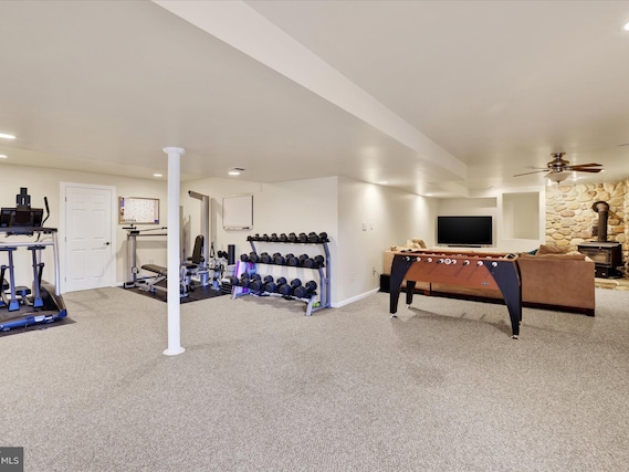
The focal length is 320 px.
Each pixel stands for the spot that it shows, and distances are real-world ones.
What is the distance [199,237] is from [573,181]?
8.44 m

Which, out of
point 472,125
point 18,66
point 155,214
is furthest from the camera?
point 155,214

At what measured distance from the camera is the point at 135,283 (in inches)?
255

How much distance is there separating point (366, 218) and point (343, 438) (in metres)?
4.39

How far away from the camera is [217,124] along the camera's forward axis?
8.48 ft

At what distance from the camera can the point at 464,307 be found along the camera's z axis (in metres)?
5.07

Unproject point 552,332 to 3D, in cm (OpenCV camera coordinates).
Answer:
(281, 114, 395)

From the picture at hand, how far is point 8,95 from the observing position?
193cm

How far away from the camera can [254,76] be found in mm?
1750

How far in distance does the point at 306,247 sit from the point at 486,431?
376cm

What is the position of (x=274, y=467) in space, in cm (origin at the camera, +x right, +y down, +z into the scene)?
(-21, 123, 170)

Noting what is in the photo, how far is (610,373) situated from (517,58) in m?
2.72

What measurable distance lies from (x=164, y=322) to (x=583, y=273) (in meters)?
5.82

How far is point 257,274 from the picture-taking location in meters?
5.69

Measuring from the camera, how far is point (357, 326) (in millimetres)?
4102

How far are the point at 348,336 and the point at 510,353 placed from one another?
5.28 ft

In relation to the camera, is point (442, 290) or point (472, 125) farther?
point (442, 290)

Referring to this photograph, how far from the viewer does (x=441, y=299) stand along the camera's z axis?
565 cm

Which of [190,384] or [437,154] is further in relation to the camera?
[437,154]

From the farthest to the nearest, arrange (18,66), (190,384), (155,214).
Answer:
(155,214), (190,384), (18,66)

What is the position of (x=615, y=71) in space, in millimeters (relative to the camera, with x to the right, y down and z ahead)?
(1975, -1085, 2214)

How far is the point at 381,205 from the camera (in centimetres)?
653
